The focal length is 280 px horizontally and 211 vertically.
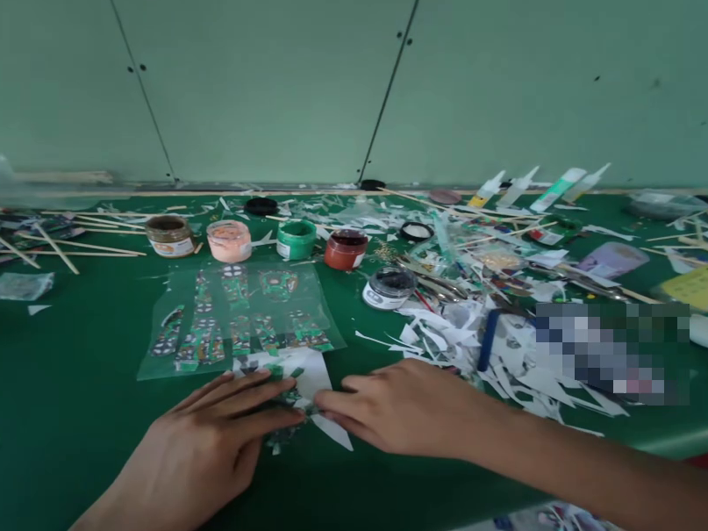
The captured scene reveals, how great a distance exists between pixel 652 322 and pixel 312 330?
0.46 metres

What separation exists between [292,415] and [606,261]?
20.46 inches

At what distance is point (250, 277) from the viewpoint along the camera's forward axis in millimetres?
348

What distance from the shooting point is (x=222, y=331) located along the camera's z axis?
0.28 m

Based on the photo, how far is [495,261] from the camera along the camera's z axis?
1.600ft

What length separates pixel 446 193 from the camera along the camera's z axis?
0.68 m

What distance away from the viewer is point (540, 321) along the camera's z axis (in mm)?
394

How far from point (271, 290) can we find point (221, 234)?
128 millimetres

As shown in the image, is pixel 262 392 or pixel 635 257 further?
pixel 635 257

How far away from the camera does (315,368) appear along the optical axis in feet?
0.86

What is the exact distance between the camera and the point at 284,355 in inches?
10.14

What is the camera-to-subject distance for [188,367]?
0.23 m

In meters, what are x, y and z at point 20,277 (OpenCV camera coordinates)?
(-0.390, 0.017, 0.273)

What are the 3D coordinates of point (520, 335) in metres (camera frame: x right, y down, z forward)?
(0.192, 0.112, 0.366)

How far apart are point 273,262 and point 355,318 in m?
0.15

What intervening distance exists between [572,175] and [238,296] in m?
0.68

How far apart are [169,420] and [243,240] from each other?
26.5 cm

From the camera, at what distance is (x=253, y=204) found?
498 mm

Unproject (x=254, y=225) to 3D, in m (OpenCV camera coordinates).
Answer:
(-0.163, -0.084, 0.448)
